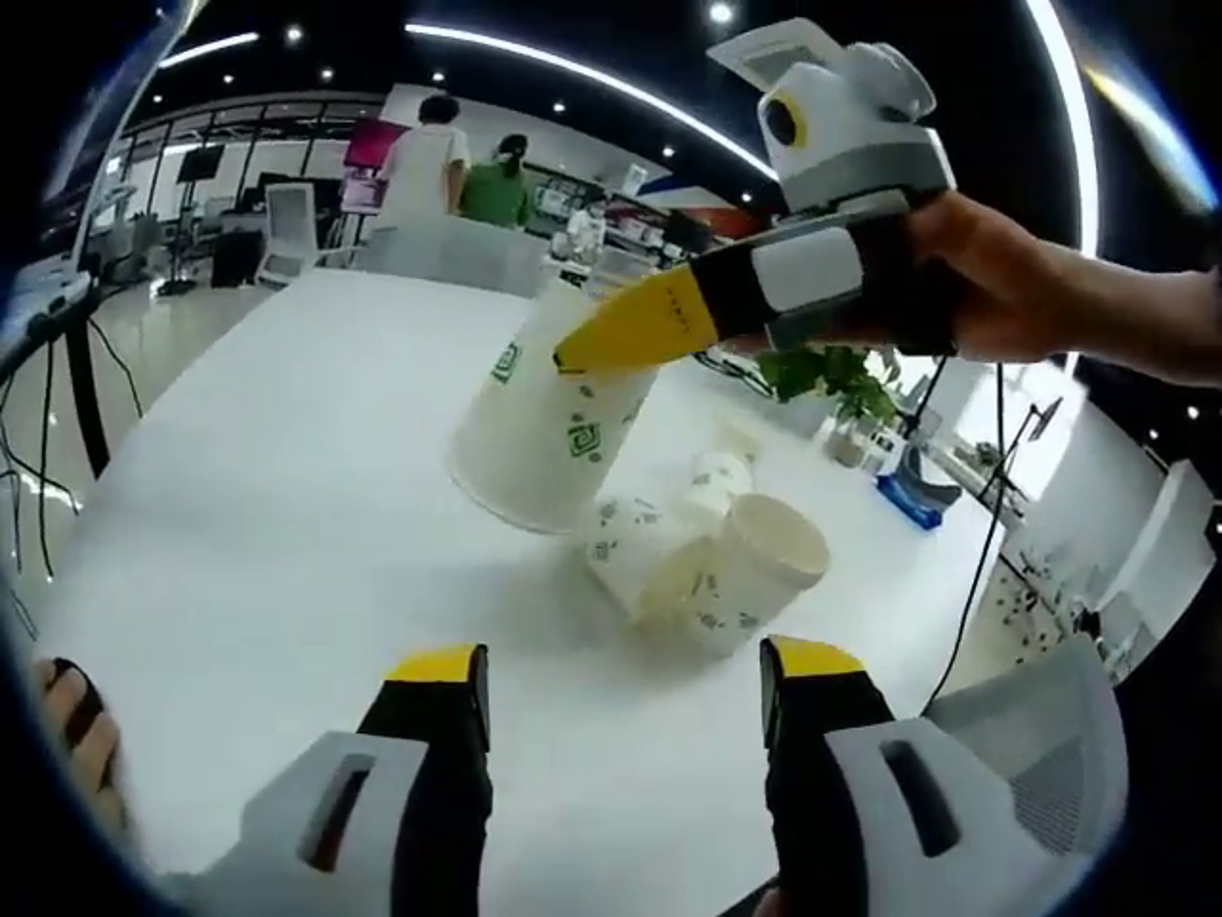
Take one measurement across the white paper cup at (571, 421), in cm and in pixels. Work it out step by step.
True size ≈ 5.5 cm
Edge pixels: (491, 377), (618, 448)
Size in pixels = √((618 - 491)² + (448 - 377)²) = 145 px
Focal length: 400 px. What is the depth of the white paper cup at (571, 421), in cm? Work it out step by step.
Distance = focal length · true size / size in pixels = 400 · 5.5 / 145 = 15.2 cm
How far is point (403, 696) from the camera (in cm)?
7.2
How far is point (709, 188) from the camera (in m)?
4.747
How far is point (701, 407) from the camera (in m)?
0.710
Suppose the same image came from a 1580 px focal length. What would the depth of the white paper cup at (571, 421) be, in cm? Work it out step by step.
Distance = focal length · true size / size in pixels = 1580 · 5.5 / 145 = 59.9 cm
